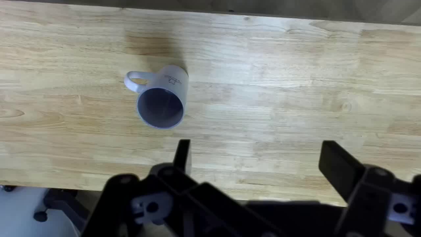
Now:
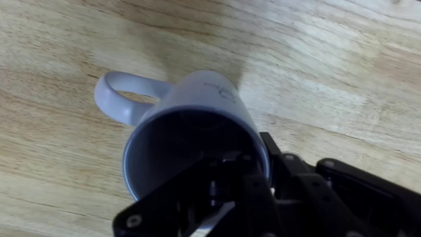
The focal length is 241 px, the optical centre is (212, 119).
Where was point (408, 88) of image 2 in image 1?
[271, 56]
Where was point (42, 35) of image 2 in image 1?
[96, 69]
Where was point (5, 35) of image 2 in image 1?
[81, 72]
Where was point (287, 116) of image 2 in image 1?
[216, 81]
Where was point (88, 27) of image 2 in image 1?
[114, 61]
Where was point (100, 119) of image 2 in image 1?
[129, 100]
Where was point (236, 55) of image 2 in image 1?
[182, 58]
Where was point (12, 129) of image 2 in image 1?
[93, 113]
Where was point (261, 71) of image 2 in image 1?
[196, 63]
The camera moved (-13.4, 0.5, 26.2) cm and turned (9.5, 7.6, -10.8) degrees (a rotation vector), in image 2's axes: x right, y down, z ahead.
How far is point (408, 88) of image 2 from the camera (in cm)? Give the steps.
Match in image 1: (271, 56)
Lens distortion: small
Corrected for the turn = (271, 56) rotated by (-9.5, -7.6, 10.8) degrees = (244, 107)
Parallax in x = 244 − 408 = -164 px
Pixels from centre = 244 − 212 = 32 px
Depth = (focal length × move right − pixels from centre × move ahead) ÷ parallax = (241 × (-13.4) − 32 × 26.2) ÷ (-164) = (-3229.4 − 838.4) ÷ (-164) = -4067.8 ÷ (-164) = 24.8 cm
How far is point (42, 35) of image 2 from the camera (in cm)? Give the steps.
Match in image 1: (96, 69)
Lens distortion: small
Corrected for the turn = (96, 69) rotated by (-9.5, -7.6, 10.8) degrees = (67, 83)
Parallax in y = 83 − 35 = 48 px
Pixels from centre = 83 − 119 = -36 px
Depth = (focal length × move down − pixels from centre × move ahead) ÷ parallax = (241 × 0.5 − (-36) × 26.2) ÷ 48 = (120.5 − (-943.2)) ÷ 48 = 1063.7 ÷ 48 = 22.2 cm
